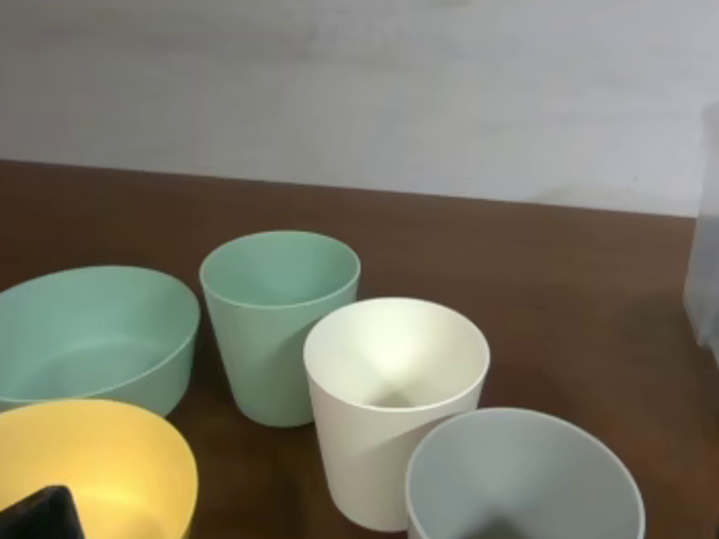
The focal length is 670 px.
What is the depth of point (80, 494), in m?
0.299
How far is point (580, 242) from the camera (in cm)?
55.5
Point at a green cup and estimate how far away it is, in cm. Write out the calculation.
Pixel: (277, 275)
Opposite edges: (280, 232), (280, 425)
Size in the image = 425 - 232 = 193 px
True size ≈ 10.3 cm
Depth = focal length · true size / size in the image = 670 · 10.3 / 193 = 35.8 cm
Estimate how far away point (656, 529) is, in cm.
30.7
